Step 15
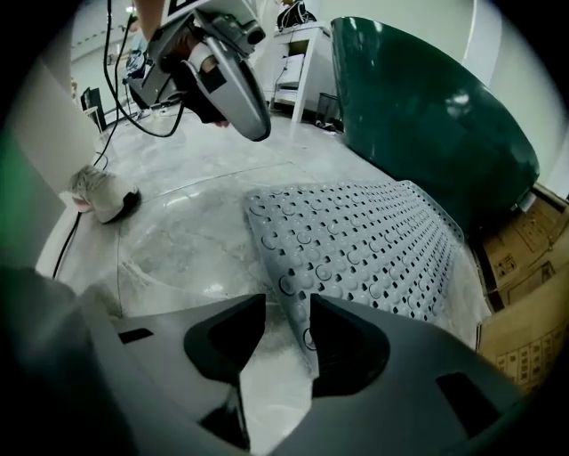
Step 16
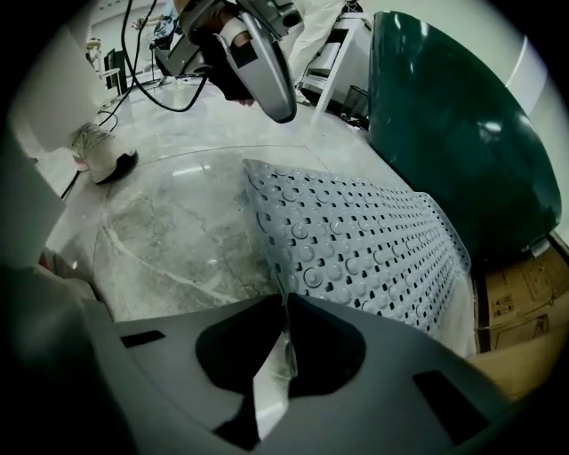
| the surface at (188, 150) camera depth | 189 millimeters |
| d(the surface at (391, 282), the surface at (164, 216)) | 296 millimeters |
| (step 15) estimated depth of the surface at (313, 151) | 447 millimeters |
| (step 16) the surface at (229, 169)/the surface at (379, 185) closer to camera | The surface at (229, 169) |
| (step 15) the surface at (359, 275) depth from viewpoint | 161 millimeters |
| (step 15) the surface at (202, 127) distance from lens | 489 millimeters |
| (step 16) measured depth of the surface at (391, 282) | 150 millimeters |
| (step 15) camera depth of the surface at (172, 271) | 124 millimeters |
